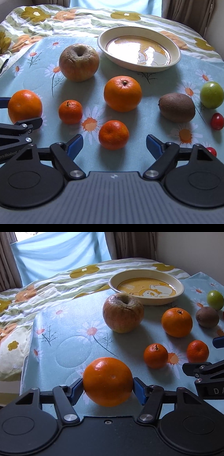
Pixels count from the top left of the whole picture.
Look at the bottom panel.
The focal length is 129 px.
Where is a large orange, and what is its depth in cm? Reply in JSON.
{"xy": [108, 381], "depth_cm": 12.5}
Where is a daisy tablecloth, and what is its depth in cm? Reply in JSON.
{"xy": [68, 342], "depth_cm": 23.9}
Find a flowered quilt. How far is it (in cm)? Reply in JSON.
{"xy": [7, 309], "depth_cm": 77.2}
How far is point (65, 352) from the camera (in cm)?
22.5
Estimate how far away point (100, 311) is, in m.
0.282
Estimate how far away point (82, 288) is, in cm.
77.0
